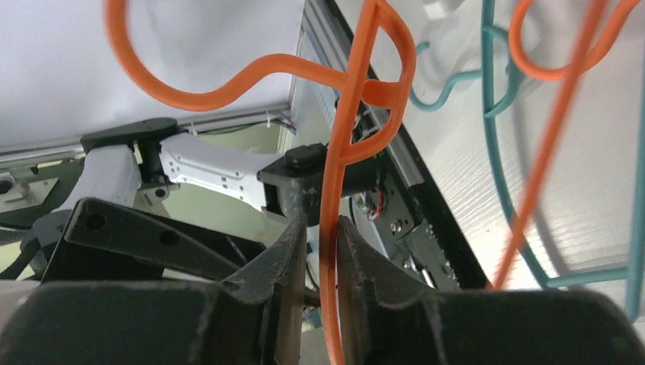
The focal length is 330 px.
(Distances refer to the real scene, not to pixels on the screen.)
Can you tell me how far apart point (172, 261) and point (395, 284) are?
0.12 metres

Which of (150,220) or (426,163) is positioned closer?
(150,220)

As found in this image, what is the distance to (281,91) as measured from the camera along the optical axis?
0.71 m

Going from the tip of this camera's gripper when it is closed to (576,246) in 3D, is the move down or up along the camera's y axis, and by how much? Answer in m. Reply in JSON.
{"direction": "down", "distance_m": 0.026}

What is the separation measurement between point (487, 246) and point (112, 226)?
11.23 inches

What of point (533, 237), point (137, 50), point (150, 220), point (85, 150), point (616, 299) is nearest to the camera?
point (150, 220)

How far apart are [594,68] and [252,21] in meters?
0.49

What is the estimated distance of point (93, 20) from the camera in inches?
17.93

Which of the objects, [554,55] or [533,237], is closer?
[554,55]

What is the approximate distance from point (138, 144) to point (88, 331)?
1.644 ft

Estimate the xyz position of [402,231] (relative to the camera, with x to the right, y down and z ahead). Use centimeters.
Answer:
(9.4, 6.0, 40.0)

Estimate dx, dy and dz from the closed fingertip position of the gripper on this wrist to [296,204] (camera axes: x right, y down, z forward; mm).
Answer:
(-30, 8, 213)

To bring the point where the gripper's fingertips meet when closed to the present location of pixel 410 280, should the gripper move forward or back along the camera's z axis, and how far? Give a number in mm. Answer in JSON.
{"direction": "back", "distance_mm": 72}

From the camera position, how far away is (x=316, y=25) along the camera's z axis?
521 mm

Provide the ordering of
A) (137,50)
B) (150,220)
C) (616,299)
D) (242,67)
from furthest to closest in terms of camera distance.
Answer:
(242,67)
(137,50)
(616,299)
(150,220)

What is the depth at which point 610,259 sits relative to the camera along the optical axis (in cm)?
20.0

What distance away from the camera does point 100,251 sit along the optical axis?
0.16 meters

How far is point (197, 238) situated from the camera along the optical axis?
18.6 cm

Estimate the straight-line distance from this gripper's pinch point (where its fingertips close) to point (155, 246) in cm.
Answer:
8.1

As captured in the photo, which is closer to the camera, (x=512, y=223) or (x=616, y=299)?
(x=616, y=299)

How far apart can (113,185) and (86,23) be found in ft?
0.83

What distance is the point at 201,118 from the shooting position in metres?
0.69

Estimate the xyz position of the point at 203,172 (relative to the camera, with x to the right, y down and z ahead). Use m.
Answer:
(-0.159, -0.013, 0.427)

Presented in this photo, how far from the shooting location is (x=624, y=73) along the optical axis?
174 mm

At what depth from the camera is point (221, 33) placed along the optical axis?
0.54 metres

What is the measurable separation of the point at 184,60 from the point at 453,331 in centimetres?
63.0

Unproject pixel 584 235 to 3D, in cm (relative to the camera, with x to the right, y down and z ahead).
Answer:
(16.9, 3.4, 21.2)
